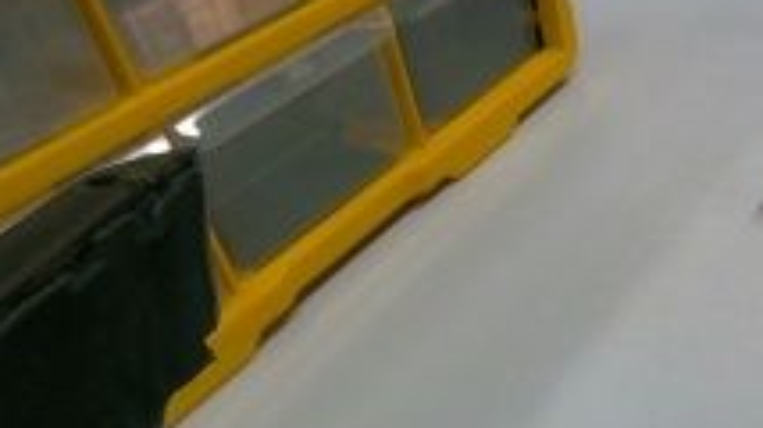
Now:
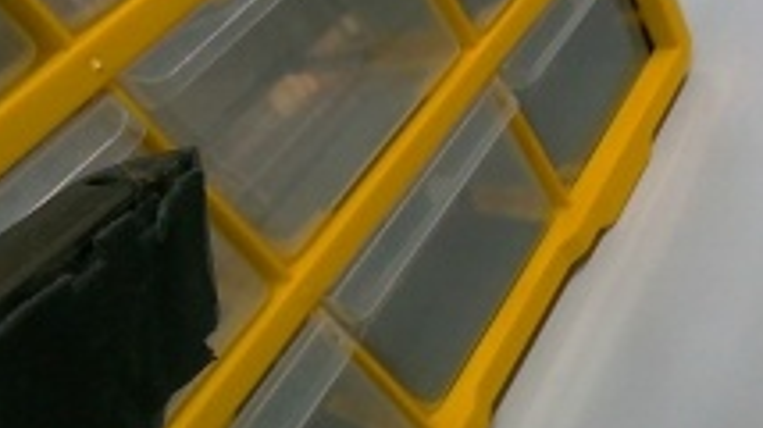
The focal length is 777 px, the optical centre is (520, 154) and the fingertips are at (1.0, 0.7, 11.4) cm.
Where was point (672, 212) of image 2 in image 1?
[513, 178]
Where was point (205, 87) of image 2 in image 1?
out of view
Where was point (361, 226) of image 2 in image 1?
[219, 76]
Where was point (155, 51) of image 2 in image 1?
out of view
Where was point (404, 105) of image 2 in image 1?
out of view
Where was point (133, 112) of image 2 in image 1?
out of view
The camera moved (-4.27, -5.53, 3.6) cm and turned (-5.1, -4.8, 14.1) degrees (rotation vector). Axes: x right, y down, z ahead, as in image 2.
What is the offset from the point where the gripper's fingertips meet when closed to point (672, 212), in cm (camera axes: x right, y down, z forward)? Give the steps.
In image 1: (513, 178)
Lens distortion: small
With the camera's turn undone = (513, 178) rotated by (5.1, 4.8, -14.1) degrees = (575, 102)
Shift in y = 102 - 212 = -110 px
Pixels from centre = 102 - 154 = -52 px
Depth = (focal length * move down - pixels from centre * move ahead) / shift = (777 * (-5.53) - (-52) * 3.6) / (-110) = (-4296.81 - (-187.2)) / (-110) = -4109.61 / (-110) = 37.4 cm
Right of the camera = (x - centre x) * depth / focal length = (672 - 520) * 37.4 / 777 = 7.3 cm
Down from the camera = (y - centre y) * depth / focal length = (212 - 154) * 37.4 / 777 = 2.8 cm
From the fingertips = (right, down, depth) - fingertips = (7.3, 2.8, 37.4) - (1.0, 0.7, 11.4) = (6.3, 2.1, 26.0) cm
Between the fingers? no
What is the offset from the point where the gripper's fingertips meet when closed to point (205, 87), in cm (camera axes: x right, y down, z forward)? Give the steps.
In image 1: out of view, so can't triangulate
Estimated depth: about 23.0 cm
Right of the camera = (x - centre x) * depth / focal length = (205 - 520) * 23.0 / 777 = -9.3 cm
Down from the camera = (y - centre y) * depth / focal length = (87 - 154) * 23.0 / 777 = -2.0 cm
From the fingertips = (right, down, depth) - fingertips = (-9.3, -2.0, 23.0) - (1.0, 0.7, 11.4) = (-10.3, -2.7, 11.6) cm
Between the fingers? no
